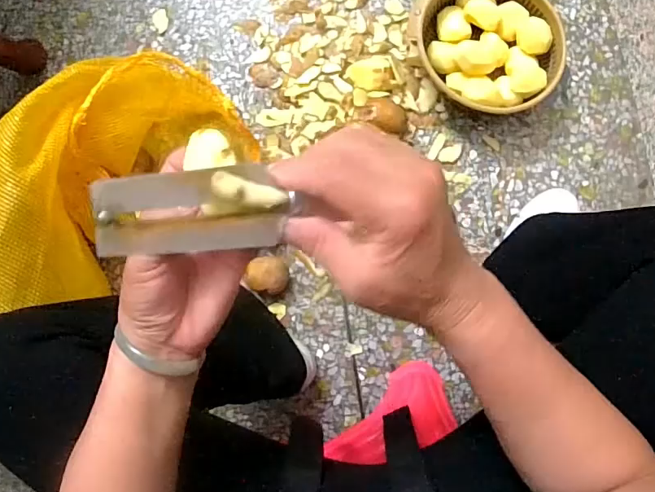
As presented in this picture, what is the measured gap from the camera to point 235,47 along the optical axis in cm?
70.9

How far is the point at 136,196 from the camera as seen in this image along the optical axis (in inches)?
8.05

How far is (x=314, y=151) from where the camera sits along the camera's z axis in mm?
245

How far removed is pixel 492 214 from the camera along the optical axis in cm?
67.5

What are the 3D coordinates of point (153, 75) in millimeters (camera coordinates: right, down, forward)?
(-231, -217, 599)

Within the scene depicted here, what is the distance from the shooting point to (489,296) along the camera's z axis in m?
0.27

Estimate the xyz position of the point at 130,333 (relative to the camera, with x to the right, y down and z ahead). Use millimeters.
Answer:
(-116, 54, 278)

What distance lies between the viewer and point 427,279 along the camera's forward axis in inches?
9.43

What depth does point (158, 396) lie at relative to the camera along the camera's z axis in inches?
11.42

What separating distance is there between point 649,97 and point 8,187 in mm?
894

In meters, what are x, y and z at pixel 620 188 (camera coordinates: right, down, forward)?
(0.438, -0.075, 0.653)

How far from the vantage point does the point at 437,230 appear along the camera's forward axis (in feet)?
0.77

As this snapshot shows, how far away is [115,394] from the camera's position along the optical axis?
283 millimetres
